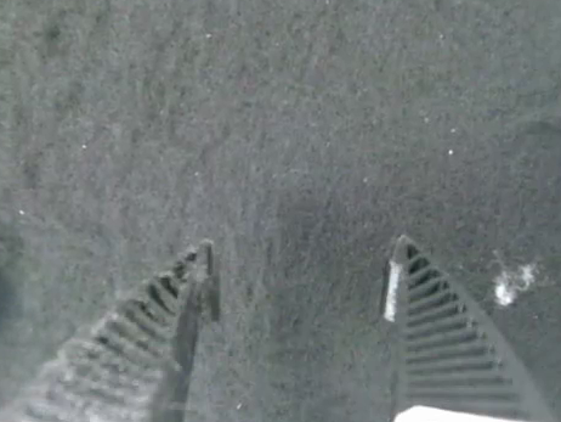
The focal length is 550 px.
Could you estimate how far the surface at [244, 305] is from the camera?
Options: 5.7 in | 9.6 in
5.7 in
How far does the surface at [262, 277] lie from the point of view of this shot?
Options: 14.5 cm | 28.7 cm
14.5 cm
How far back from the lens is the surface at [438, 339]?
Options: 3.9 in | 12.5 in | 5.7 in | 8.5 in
3.9 in
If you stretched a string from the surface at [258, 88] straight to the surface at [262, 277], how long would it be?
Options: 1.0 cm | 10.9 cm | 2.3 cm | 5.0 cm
5.0 cm
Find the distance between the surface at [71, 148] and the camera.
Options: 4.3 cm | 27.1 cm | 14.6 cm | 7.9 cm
14.6 cm
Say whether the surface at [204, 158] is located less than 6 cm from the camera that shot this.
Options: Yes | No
No
